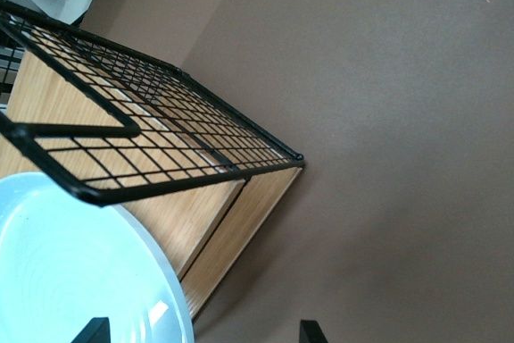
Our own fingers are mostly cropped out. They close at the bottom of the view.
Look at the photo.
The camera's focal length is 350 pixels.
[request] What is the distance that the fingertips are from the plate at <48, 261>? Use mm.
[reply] 117 mm
